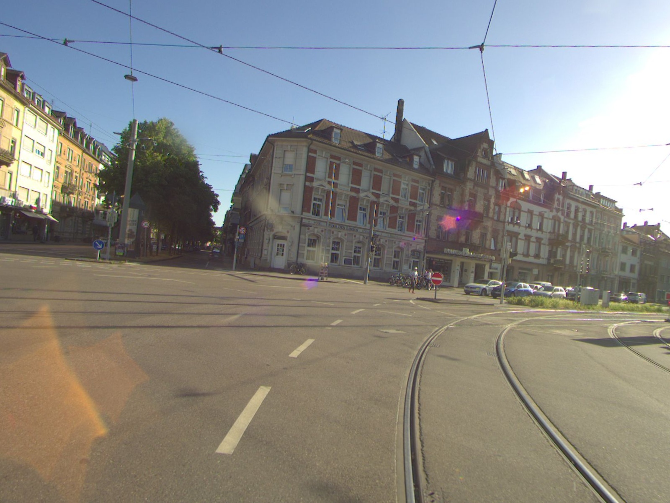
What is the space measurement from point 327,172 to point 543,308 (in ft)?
70.0

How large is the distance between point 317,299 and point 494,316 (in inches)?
265

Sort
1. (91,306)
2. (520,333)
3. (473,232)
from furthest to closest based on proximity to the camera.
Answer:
(473,232) → (520,333) → (91,306)

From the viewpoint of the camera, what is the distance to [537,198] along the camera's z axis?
183 feet

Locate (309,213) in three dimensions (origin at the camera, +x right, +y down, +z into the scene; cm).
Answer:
(-214, -319, 3628)

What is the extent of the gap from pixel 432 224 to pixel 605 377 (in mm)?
38708

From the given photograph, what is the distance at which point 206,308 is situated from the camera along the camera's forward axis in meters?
9.89

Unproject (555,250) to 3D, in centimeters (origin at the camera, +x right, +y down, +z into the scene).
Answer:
(3243, -16, 5861)

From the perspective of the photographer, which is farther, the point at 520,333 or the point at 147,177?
the point at 147,177

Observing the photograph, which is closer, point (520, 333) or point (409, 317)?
point (520, 333)

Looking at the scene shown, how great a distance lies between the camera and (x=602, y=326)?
1555 centimetres

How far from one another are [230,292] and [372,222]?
21.2 meters

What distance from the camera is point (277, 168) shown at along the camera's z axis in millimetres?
36573

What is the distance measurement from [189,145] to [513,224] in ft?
130

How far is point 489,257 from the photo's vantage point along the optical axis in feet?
154

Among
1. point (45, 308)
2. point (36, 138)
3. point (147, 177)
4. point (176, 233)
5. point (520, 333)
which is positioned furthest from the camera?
point (176, 233)

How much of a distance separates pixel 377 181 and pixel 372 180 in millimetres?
624

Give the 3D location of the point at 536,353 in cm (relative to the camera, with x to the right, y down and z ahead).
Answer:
(414, 202, 815)

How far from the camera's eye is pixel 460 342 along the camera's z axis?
28.6 ft

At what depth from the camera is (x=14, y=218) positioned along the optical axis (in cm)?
4984

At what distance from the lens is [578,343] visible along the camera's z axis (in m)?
10.2

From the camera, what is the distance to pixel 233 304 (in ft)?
36.0

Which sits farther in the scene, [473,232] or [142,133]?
[473,232]
